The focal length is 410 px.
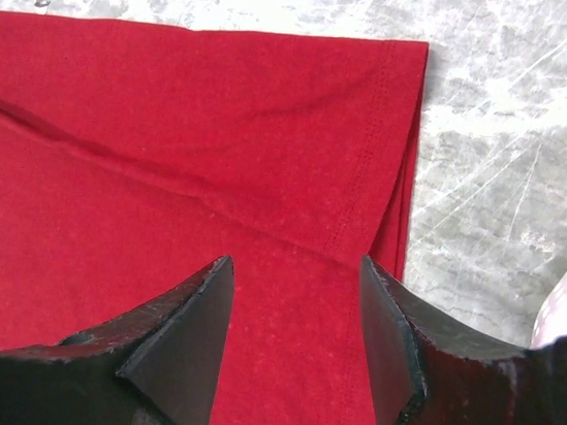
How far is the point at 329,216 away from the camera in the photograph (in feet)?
0.81

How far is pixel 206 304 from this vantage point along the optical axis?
11.2 cm

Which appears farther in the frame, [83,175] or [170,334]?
[83,175]

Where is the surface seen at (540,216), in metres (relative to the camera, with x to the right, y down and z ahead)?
(0.142, 0.002, 0.215)

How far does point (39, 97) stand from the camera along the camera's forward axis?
1.036 feet

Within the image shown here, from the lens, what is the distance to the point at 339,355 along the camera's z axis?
0.26 meters

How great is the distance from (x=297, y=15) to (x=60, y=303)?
279mm

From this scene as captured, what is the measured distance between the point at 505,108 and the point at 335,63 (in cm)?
9.9

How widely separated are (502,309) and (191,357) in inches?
7.67

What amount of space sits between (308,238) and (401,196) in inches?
2.44

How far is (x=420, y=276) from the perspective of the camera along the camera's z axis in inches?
9.39

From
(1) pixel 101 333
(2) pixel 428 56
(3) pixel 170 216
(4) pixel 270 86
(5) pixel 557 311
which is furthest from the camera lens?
(3) pixel 170 216

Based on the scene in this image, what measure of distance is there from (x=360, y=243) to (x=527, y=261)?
93mm

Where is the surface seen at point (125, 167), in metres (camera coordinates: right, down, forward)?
(-0.112, -0.032, 0.296)

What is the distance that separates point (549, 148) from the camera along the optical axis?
21.1cm

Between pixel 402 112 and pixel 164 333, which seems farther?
pixel 402 112

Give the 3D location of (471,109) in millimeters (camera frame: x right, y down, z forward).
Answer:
(106, -58, 223)

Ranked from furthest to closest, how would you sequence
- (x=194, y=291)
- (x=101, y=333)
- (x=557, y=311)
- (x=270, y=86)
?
(x=270, y=86) > (x=557, y=311) > (x=194, y=291) > (x=101, y=333)

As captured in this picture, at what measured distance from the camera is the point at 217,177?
0.27 m

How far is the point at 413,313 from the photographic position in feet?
0.30

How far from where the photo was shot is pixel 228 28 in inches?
10.53

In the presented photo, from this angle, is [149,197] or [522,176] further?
[149,197]
